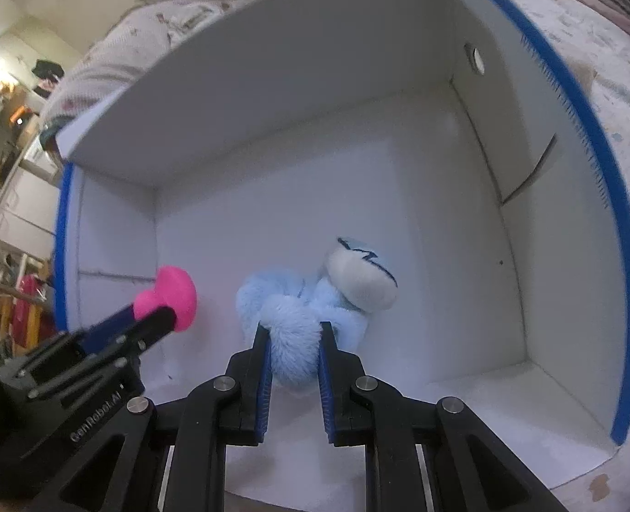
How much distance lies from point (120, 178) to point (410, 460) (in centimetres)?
32.4

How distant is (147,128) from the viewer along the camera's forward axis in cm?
18.3

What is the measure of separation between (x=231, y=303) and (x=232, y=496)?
0.179 m

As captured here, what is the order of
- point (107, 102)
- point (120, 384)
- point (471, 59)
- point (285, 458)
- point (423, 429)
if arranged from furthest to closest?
1. point (107, 102)
2. point (285, 458)
3. point (471, 59)
4. point (120, 384)
5. point (423, 429)

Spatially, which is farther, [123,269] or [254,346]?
[123,269]

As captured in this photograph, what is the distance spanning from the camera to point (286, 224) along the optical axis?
217 millimetres

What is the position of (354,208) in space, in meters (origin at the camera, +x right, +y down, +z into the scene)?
(0.028, -0.034, 0.198)

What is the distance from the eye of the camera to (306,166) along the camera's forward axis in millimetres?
215

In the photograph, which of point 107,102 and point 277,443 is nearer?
point 277,443

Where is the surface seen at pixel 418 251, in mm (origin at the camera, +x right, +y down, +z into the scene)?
(68, -3, 178)

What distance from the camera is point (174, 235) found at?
0.267 metres

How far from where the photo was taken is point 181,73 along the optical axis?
14.2cm

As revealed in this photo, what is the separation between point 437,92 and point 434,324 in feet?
0.568

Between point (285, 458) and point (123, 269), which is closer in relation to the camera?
point (285, 458)

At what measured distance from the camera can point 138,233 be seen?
257 mm

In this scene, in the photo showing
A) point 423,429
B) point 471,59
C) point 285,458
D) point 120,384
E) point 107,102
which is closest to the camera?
point 423,429

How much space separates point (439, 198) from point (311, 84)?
0.121 m

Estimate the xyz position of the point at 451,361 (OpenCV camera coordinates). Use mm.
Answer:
(90, 68, 160)

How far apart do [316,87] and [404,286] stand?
6.09 inches

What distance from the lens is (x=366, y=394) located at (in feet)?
0.244

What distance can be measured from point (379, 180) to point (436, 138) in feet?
0.178

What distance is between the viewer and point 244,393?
0.075 meters

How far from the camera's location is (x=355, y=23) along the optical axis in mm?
125
